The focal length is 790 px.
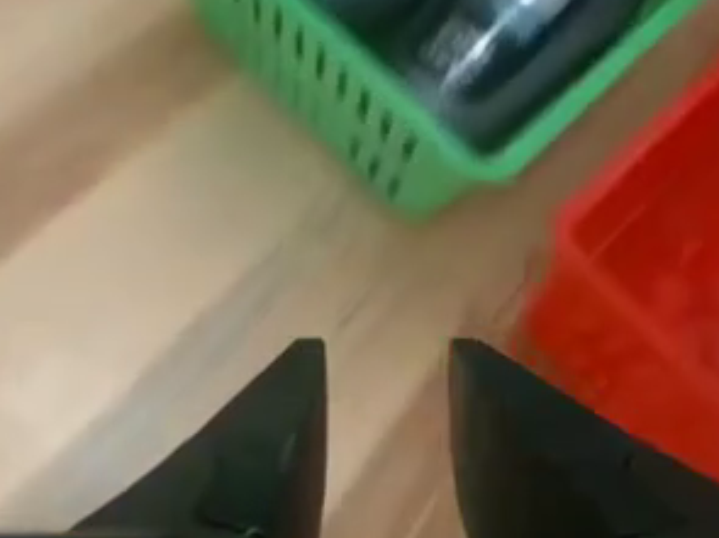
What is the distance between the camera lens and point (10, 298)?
185 mm

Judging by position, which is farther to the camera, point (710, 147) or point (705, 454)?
point (710, 147)

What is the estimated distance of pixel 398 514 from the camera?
0.612ft

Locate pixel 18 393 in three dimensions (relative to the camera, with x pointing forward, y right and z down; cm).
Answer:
(17.8, -7.8, 2.8)

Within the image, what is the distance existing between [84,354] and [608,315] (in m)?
0.117

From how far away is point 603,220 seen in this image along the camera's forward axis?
18.7cm

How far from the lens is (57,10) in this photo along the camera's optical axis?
216mm

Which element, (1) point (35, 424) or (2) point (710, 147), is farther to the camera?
(2) point (710, 147)

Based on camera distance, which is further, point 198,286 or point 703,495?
point 198,286

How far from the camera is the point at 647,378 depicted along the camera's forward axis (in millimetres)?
165

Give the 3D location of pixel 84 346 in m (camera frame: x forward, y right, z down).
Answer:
(0.185, -0.065, 0.018)

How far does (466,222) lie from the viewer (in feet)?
0.719

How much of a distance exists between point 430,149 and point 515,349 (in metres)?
0.068

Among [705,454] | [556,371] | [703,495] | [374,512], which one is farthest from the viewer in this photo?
[556,371]

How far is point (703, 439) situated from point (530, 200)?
0.283ft

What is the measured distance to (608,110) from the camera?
24.5 centimetres

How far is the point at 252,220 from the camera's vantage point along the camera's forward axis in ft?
0.674

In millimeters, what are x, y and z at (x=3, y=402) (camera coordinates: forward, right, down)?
(176, -81, 30)

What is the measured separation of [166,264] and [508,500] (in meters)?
0.133

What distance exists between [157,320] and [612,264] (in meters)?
0.124

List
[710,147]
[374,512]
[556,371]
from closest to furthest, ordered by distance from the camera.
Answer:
1. [374,512]
2. [556,371]
3. [710,147]

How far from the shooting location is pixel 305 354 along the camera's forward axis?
99mm

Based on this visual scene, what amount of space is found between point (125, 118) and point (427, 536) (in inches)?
5.16
